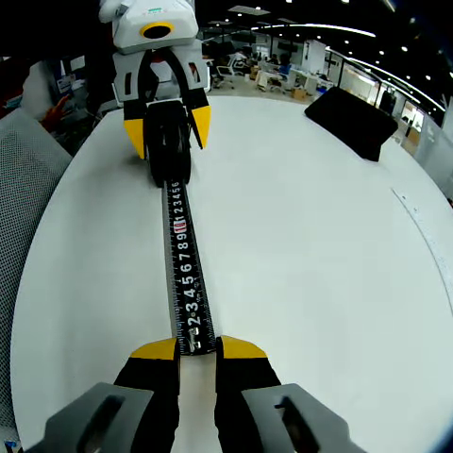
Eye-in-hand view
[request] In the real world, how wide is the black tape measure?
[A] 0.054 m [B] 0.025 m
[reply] B
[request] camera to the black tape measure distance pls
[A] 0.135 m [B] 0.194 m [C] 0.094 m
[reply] A
